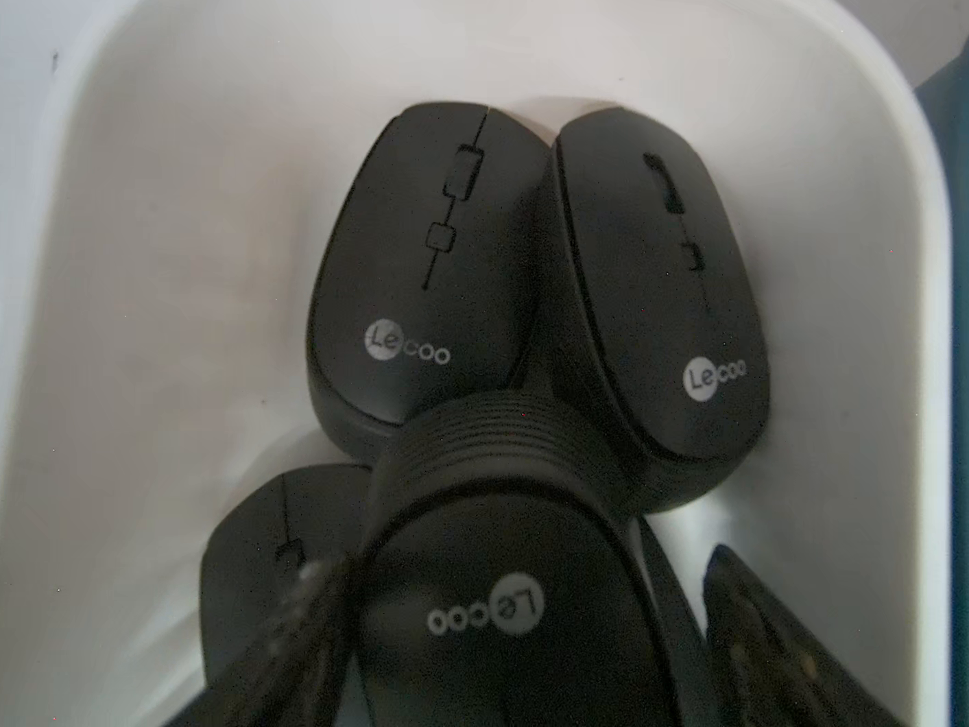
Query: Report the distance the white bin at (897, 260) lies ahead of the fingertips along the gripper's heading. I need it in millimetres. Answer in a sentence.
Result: The along-axis distance from the fingertips to the white bin at (897, 260) works out to 20 millimetres.
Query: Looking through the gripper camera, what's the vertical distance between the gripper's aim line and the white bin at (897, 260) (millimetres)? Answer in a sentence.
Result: In the eye-in-hand camera, the up/down gap between the gripper's aim and the white bin at (897, 260) is 56 millimetres up.
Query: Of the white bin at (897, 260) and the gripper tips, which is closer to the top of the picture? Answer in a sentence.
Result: The white bin at (897, 260) is nearer the top of the picture than the gripper tips.
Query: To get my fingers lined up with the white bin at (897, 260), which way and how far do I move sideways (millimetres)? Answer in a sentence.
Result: The horizontal offset in the image from the tool tip to the white bin at (897, 260) is 70 millimetres right.
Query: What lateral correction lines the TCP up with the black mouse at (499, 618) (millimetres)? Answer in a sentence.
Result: For the fingers to line up with the black mouse at (499, 618), the hand should shift 5 millimetres left.
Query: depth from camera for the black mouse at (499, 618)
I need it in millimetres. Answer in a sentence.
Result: The black mouse at (499, 618) lies at roughly 75 millimetres from the camera.
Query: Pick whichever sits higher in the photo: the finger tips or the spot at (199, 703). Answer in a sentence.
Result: The finger tips are higher in the photo.
